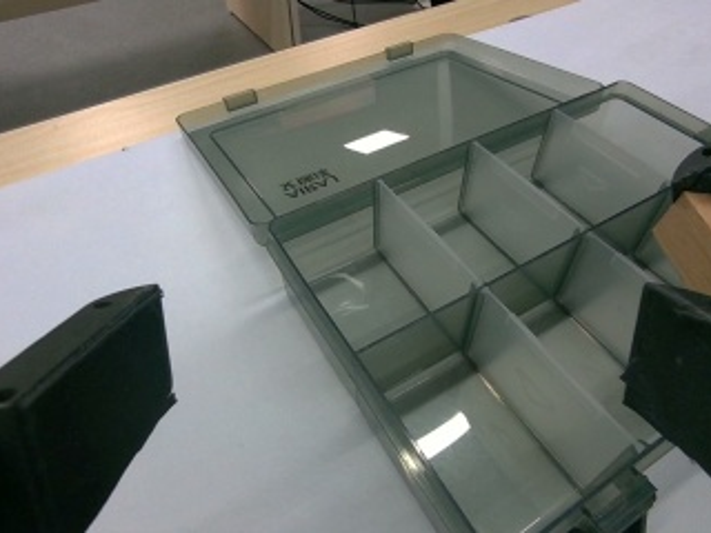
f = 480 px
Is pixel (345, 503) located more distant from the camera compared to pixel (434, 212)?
No
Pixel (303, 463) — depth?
17 cm
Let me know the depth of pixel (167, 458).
17 cm
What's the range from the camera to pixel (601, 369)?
18 cm
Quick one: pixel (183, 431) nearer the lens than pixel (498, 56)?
Yes
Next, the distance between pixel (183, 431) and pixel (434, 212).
15 cm
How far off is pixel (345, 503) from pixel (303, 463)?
2 cm
